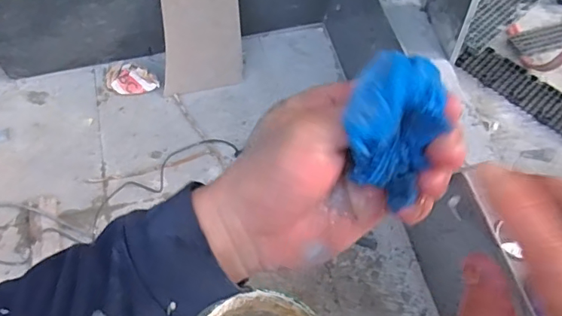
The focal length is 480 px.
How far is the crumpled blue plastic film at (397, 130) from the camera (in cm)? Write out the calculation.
Endpoints: (395, 51), (395, 212)
Actual span ≈ 7.7 cm
Span in the image = 212 − 51 = 161 px
Depth = focal length × actual span / span in the image = 480 × 7.7 / 161 = 23.0 cm
